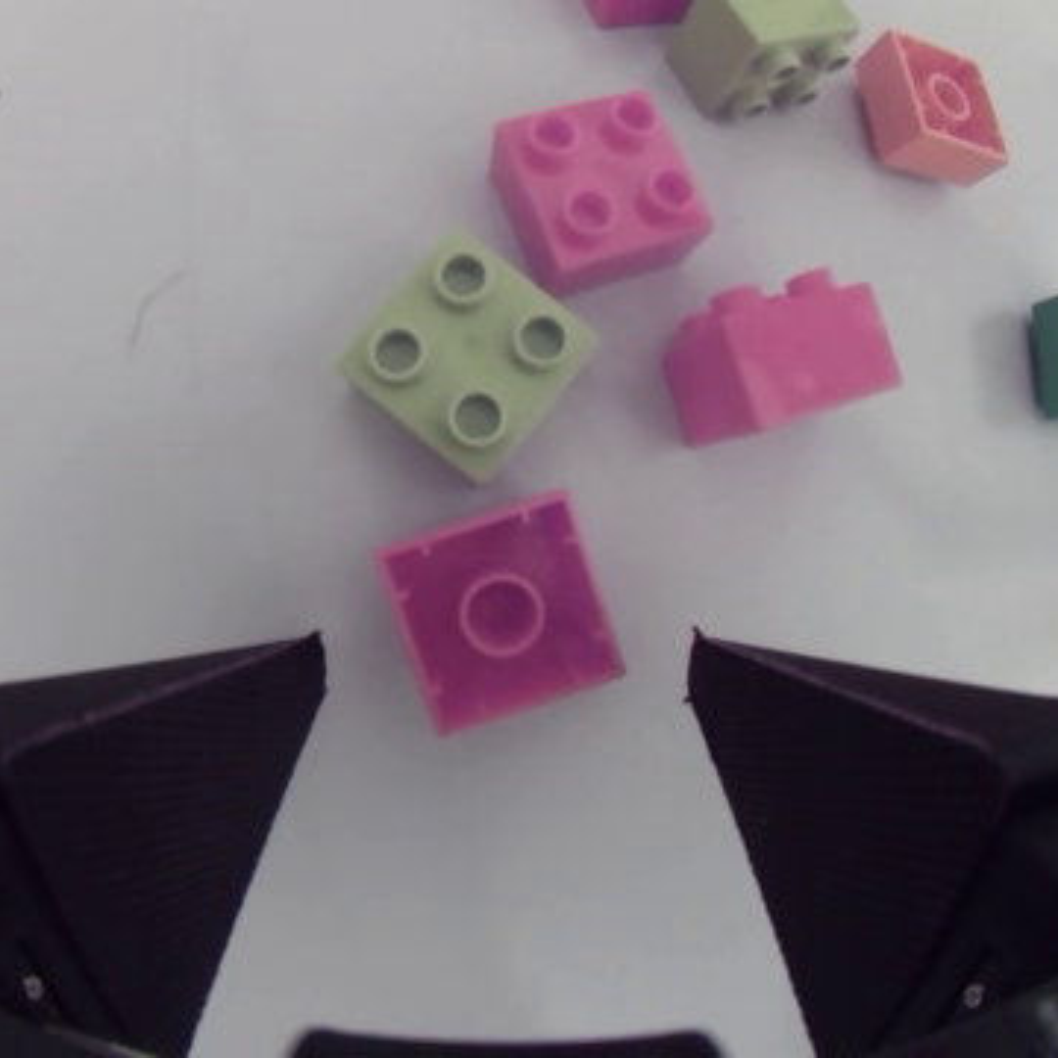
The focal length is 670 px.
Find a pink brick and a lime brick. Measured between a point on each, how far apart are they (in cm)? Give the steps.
Pink brick: at (498, 606), depth ≈ 10.4 cm
Lime brick: at (465, 354), depth ≈ 10.4 cm
Offset across the image ≈ 4.0 cm
Depth offset = 10.4 - 10.4 = 0.0 cm
Straight-line distance = √(offset across the image² + depth offset²) = √(4.0² + 0.0²) = 4.0 cm
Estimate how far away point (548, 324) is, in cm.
10.5
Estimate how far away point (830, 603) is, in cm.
12.9
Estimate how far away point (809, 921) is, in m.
0.06
